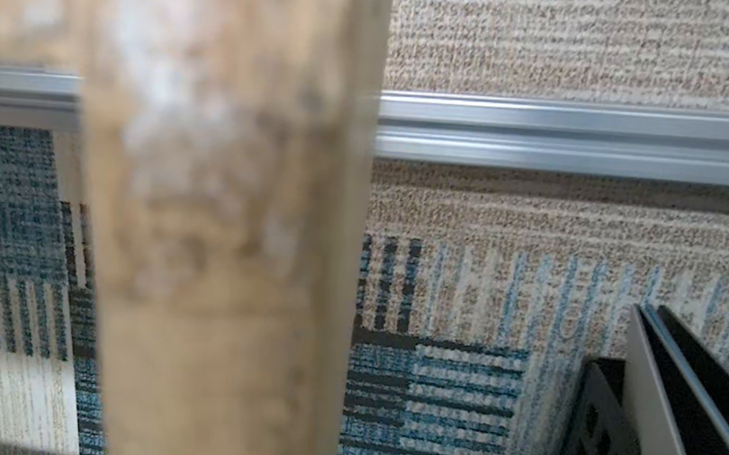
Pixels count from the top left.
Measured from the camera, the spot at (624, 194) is 386 mm away.
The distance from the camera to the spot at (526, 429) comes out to 427 mm.
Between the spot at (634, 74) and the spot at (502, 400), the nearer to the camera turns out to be the spot at (634, 74).
